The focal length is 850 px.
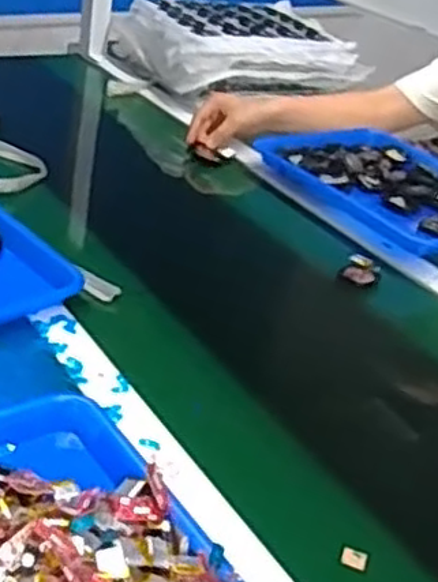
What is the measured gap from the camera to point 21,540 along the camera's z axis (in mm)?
484

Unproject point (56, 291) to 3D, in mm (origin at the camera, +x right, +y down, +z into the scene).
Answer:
(-149, 0, 776)

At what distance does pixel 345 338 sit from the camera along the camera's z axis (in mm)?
1323

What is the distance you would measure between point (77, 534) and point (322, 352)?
35.79 inches

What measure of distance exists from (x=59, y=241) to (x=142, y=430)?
3.264 feet

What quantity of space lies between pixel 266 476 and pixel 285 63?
80.6 cm

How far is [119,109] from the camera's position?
1444 millimetres

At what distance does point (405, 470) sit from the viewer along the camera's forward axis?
127.6 cm

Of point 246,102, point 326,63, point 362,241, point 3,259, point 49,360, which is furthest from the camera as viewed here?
point 326,63

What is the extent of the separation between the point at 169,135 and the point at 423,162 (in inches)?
16.02

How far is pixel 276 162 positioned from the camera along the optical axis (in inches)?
43.70

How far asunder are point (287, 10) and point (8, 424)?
105.4 centimetres

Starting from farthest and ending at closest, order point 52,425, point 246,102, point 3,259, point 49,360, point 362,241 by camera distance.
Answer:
1. point 246,102
2. point 362,241
3. point 3,259
4. point 49,360
5. point 52,425

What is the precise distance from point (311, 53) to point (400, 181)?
346 millimetres

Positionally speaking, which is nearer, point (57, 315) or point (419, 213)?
point (57, 315)

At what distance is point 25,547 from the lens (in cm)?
47.9

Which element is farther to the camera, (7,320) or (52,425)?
(7,320)

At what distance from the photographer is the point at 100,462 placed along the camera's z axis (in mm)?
629

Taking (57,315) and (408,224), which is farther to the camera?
(408,224)

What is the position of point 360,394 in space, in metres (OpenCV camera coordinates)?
(0.213, 0.155, 1.323)

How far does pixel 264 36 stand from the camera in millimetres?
1318

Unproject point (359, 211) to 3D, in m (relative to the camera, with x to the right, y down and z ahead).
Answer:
(0.168, -0.096, 1.037)

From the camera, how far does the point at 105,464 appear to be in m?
0.63
